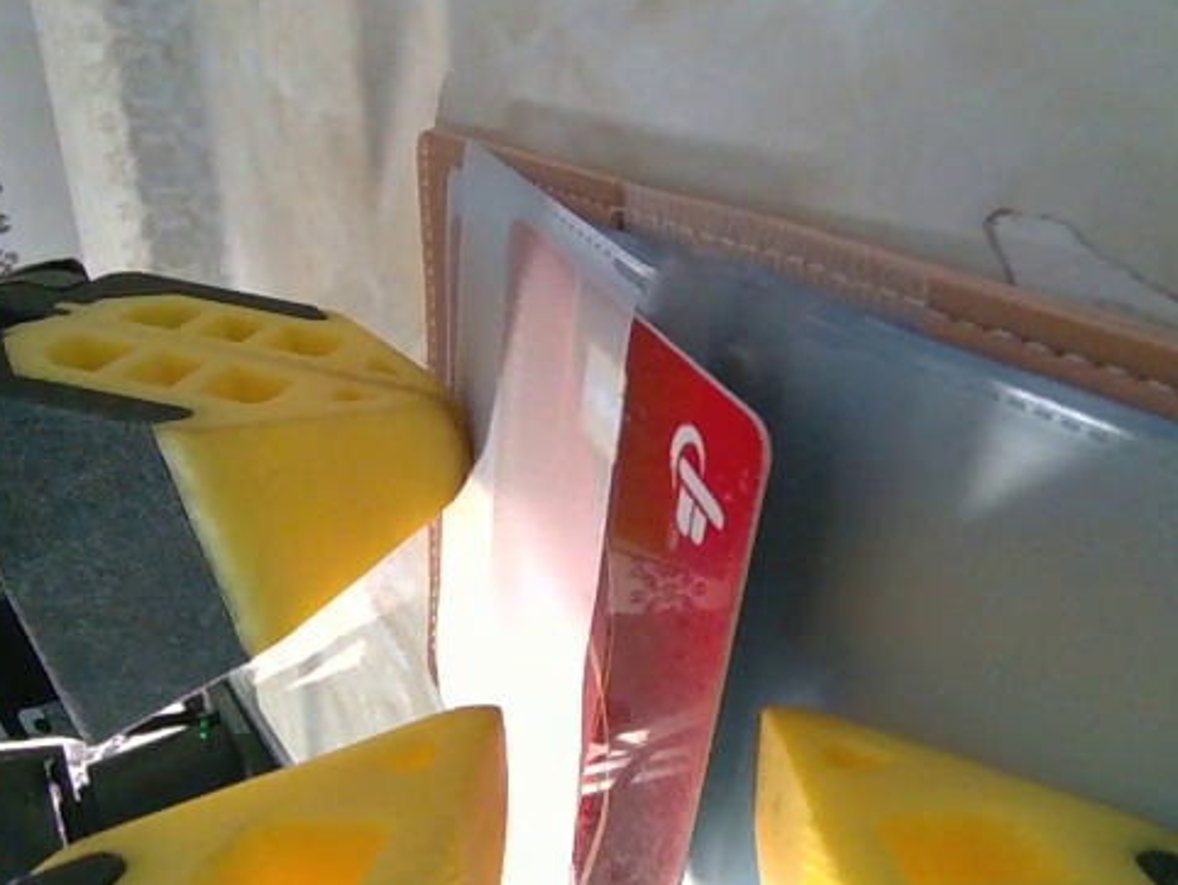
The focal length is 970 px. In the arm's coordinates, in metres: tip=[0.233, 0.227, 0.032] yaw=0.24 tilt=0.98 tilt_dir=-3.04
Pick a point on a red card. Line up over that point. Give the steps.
Red card: at (668, 602)
Spot straight below the gripper: (693, 728)
Error right in the image ≈ -0.003 m
Error up in the image ≈ 0.013 m
Image right, in the arm's axes = (cos(yaw), sin(yaw)) = (cos(0.24), sin(0.24)) = (0.971, 0.238)
Image up, in the arm's axes = (-sin(yaw), cos(yaw)) = (-0.238, 0.971)
Move = error right × image right + error up × image up = -0.003 × (0.971, 0.238) + 0.013 × (-0.238, 0.971) = (-0.006, 0.012) m
Goal = tip + move = (0.233, 0.227) + (-0.006, 0.012) = (0.227, 0.239) m
Distance to move = √((-0.006)² + 0.012²) = 0.013 m
Lined up already (within 0.02 m)? 0.013 < 0.02, so yes
